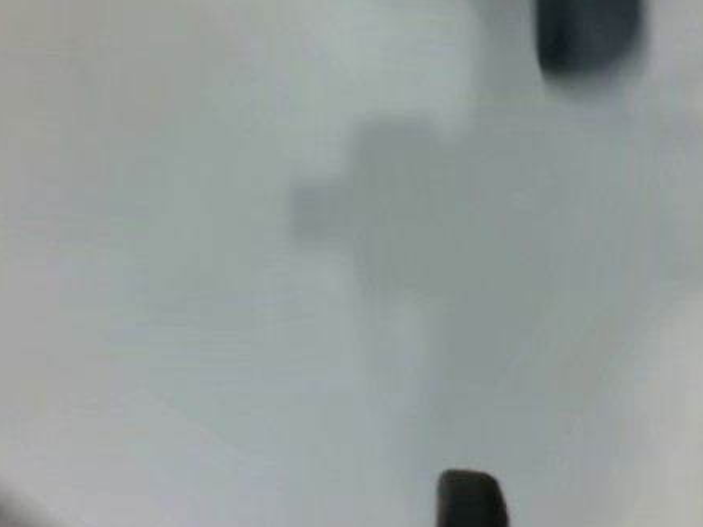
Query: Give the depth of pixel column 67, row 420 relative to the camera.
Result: 0.340 meters
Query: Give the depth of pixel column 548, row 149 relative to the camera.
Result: 0.311 meters
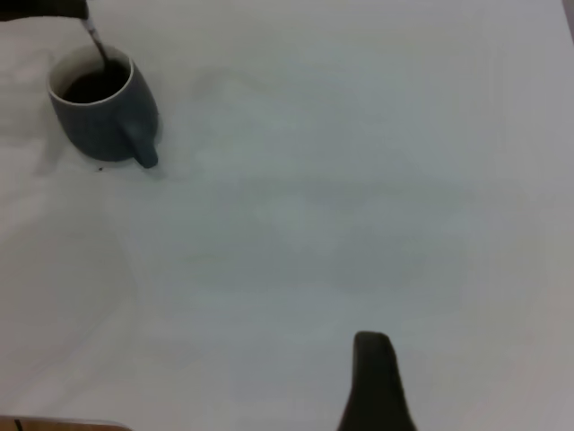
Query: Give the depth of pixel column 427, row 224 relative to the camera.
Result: 0.530 meters
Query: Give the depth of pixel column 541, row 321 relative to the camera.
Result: 0.482 meters
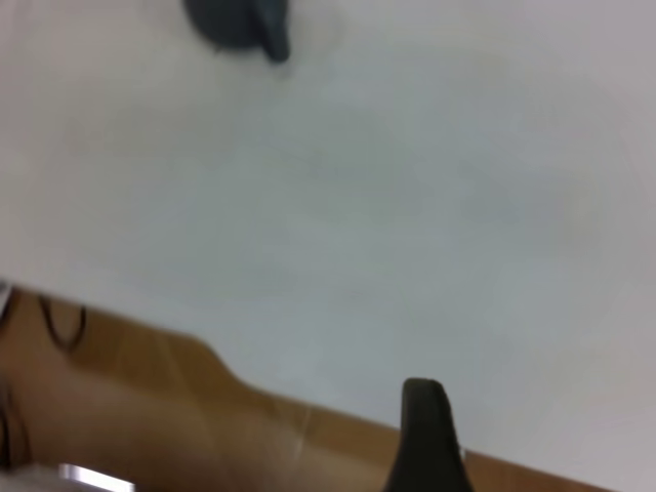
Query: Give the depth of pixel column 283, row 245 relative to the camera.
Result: 0.511 meters
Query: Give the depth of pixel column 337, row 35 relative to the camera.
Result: 0.570 meters
